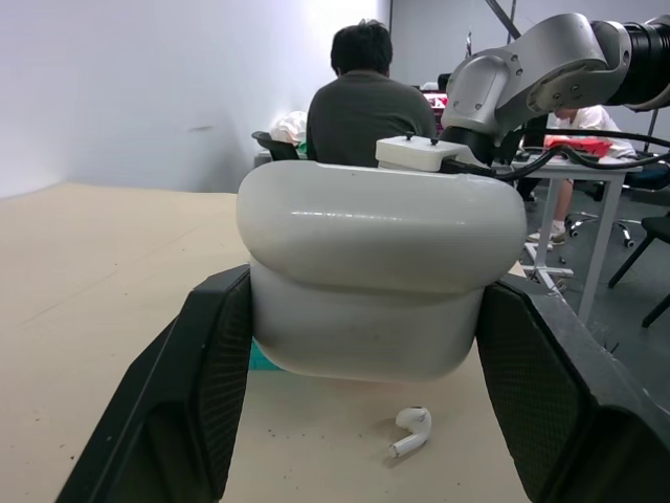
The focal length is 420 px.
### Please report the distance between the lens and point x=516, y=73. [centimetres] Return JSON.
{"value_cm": 29.5}

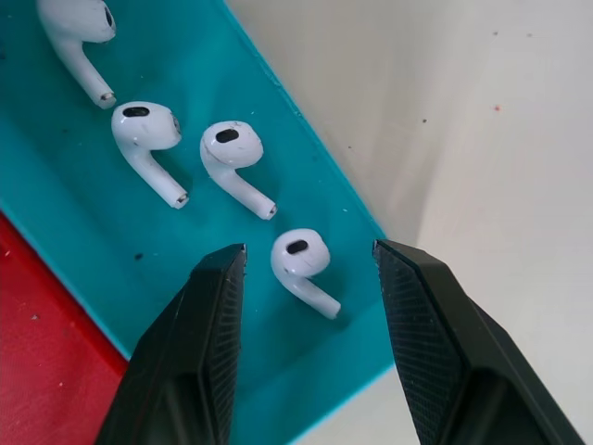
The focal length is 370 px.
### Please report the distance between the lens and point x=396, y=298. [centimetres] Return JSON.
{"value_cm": 8.4}

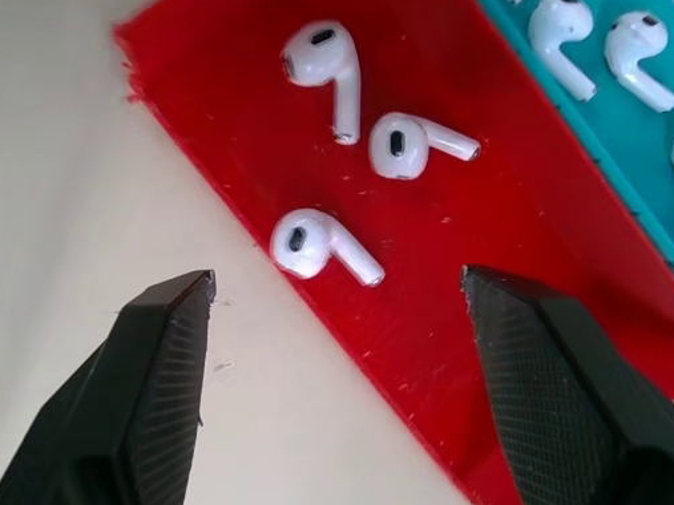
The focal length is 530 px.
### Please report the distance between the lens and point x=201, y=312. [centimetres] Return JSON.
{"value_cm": 9.4}

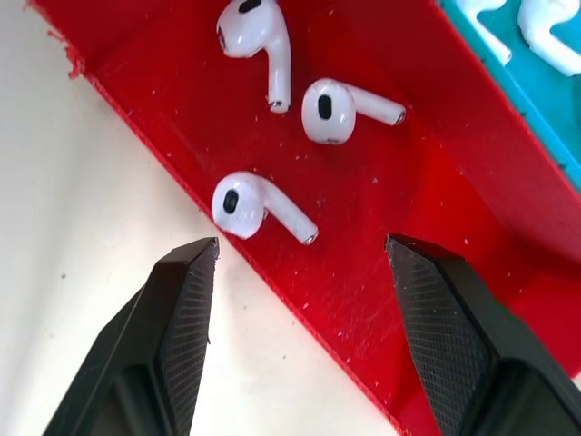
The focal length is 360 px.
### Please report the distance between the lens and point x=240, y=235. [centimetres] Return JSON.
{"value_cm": 10.4}

